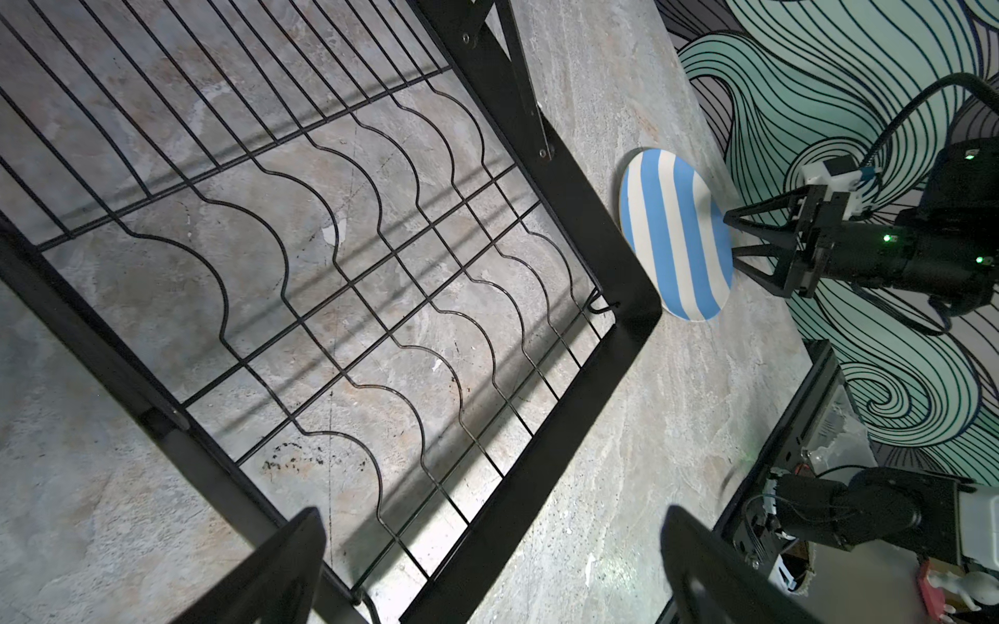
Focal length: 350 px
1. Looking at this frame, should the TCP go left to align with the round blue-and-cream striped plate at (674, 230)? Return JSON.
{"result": false}
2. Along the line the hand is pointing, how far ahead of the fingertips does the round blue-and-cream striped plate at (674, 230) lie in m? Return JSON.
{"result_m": 0.363}
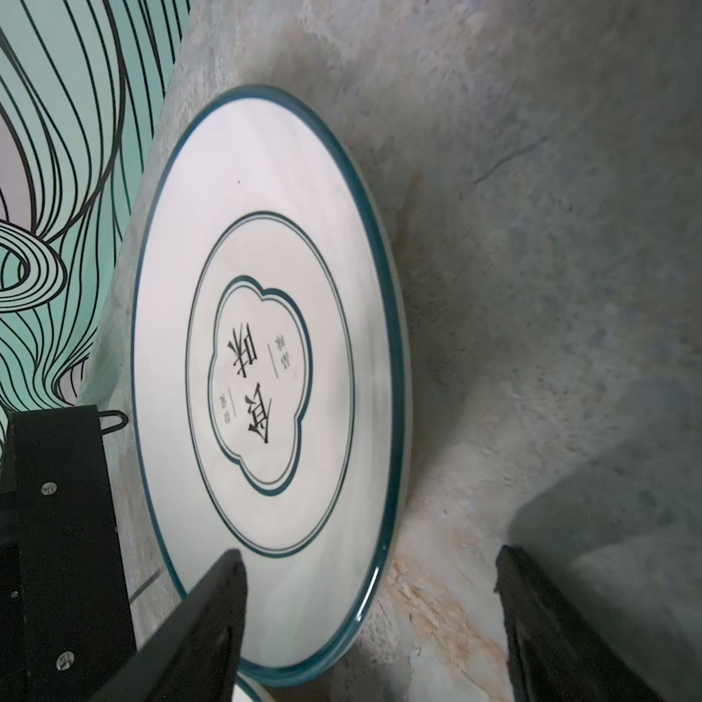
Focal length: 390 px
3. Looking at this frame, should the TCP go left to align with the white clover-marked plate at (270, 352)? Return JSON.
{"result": true}
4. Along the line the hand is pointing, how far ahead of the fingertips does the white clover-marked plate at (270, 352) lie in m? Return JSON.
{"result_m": 0.077}
